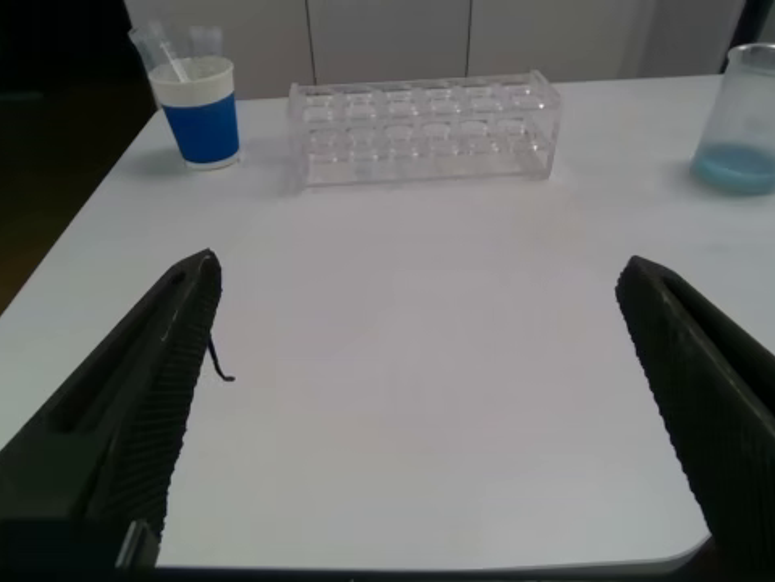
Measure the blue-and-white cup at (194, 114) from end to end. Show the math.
Real span ≈ 10.3 cm
Edge pixels: (190, 59), (198, 169)
Apparent span = √((198 - 190)² + (169 - 59)²) = 110 px
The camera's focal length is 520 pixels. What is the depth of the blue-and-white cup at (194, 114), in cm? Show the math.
Depth = focal length × real span / apparent span = 520 × 10.3 / 110 = 48.7 cm
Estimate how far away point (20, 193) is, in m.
2.066
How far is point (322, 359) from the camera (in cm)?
32.6
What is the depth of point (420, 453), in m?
0.275
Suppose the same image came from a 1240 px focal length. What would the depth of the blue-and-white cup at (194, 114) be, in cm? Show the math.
Depth = focal length × real span / apparent span = 1240 × 10.3 / 110 = 116.1 cm
